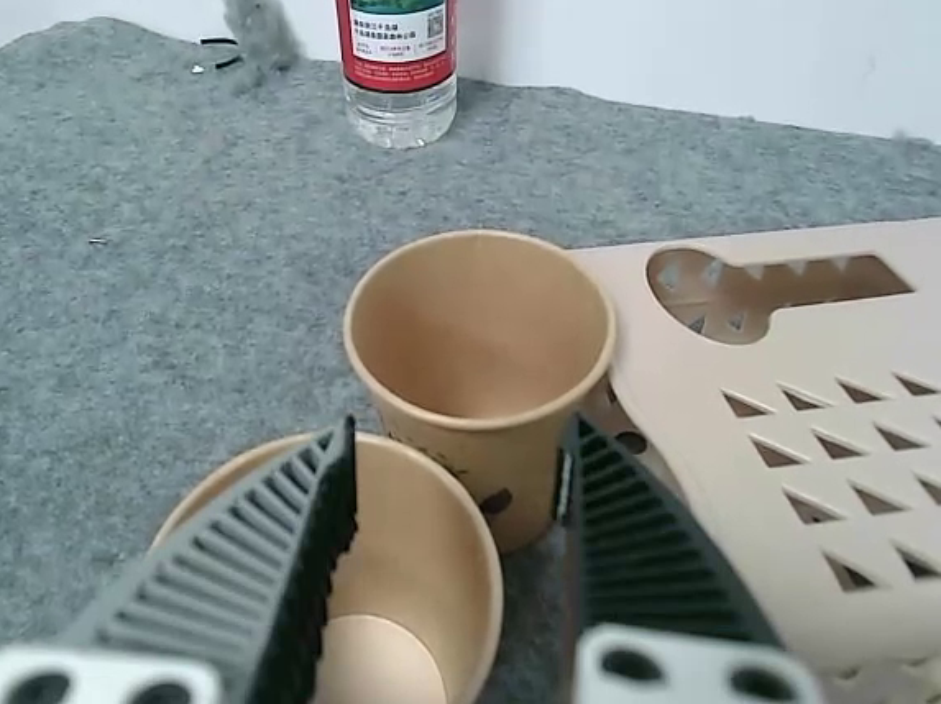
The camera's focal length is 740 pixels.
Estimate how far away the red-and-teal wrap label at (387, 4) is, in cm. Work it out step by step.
Physical size ≈ 5.4 cm
Edges: (337, 4), (454, 4)
Size in pixels = 454 - 337 = 117 px
Depth = focal length · physical size / size in pixels = 740 · 5.4 / 117 = 34.2 cm
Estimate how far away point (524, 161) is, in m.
0.370
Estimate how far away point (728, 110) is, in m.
0.397
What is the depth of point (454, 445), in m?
0.169
